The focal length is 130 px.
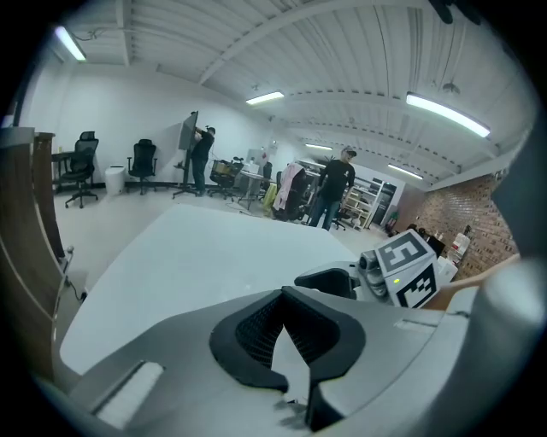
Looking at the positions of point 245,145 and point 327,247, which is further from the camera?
point 245,145

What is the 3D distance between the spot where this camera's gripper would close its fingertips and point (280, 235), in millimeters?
408

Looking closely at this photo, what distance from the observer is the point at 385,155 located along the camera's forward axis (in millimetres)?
3180

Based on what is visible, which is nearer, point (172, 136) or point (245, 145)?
point (172, 136)

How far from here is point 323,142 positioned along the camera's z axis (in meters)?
4.31

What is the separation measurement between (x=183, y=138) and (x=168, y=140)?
20.12 inches

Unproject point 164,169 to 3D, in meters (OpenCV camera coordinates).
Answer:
(-2.652, -1.223, 2.391)

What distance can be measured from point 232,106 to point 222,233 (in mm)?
4017

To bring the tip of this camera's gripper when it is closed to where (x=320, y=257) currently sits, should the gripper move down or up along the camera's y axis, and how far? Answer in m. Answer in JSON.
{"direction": "down", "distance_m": 0.083}

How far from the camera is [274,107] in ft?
9.90

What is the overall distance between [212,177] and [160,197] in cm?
124.5

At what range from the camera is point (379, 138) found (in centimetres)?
233.2

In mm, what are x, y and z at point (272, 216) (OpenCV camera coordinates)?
(-80, -91, 2822)

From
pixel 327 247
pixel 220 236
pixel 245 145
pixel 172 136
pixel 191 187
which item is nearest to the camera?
pixel 220 236

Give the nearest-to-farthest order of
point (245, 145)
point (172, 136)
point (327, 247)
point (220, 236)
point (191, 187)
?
point (220, 236), point (327, 247), point (172, 136), point (191, 187), point (245, 145)

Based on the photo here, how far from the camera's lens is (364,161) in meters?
3.84

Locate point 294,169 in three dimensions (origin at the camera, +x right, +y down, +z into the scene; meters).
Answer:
(0.241, -0.666, 1.599)

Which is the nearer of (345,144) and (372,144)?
(372,144)

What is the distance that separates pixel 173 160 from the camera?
2.45 metres

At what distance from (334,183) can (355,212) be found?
2.64m

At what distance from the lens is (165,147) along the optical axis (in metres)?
2.19

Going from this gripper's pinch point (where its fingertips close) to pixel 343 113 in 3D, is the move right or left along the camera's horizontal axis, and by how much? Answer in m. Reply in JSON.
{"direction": "right", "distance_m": 1.536}

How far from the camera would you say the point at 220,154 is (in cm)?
316.9

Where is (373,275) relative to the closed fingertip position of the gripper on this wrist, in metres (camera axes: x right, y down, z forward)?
(0.119, 0.018, 0.028)

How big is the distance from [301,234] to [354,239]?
318.6 centimetres

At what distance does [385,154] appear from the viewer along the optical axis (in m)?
3.07

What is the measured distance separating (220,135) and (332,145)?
3.81 m
